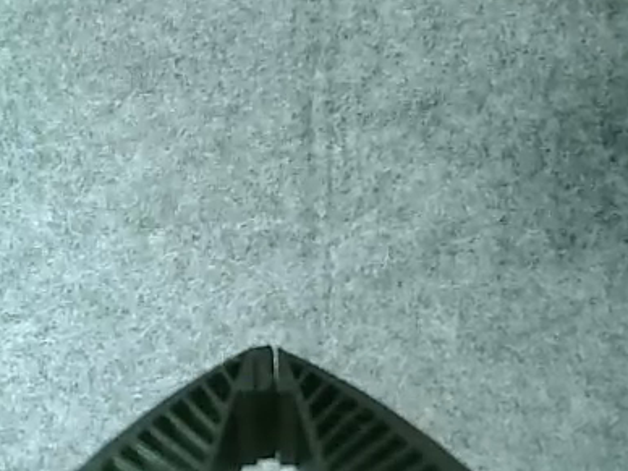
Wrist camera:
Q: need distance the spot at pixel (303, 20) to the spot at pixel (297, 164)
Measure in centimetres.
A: about 5.1 cm
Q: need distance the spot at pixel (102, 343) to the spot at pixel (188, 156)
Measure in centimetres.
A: about 7.9 cm
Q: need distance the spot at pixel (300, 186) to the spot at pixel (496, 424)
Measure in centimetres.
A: about 10.5 cm
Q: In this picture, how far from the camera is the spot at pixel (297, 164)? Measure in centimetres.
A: about 26.2 cm
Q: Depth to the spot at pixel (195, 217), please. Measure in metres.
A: about 0.271 m
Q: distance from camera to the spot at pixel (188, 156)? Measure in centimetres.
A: about 27.3 cm
